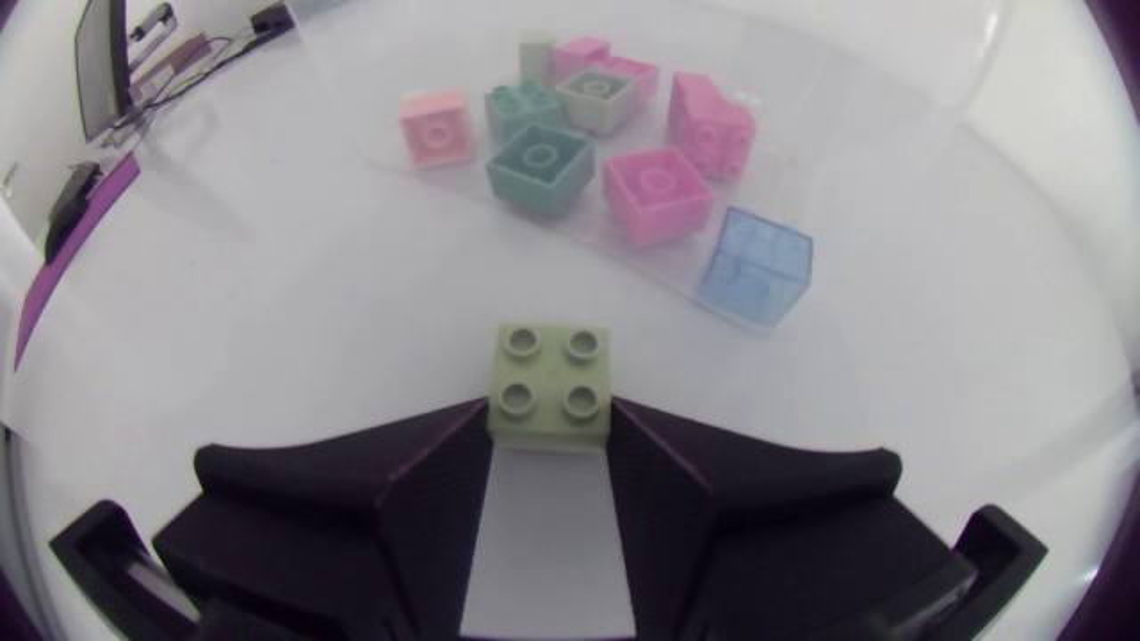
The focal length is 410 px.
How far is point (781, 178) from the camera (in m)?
0.18
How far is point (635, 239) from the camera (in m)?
0.15
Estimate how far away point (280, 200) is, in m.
0.19
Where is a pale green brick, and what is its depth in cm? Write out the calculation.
Pixel: (551, 378)
Opposite edges: (547, 448), (554, 326)
Size in pixels = sqrt((554 - 547)^2 + (448 - 326)^2) = 122 px
Real size ≈ 3.3 cm
Depth = focal length * real size / size in pixels = 410 * 3.3 / 122 = 11.1 cm
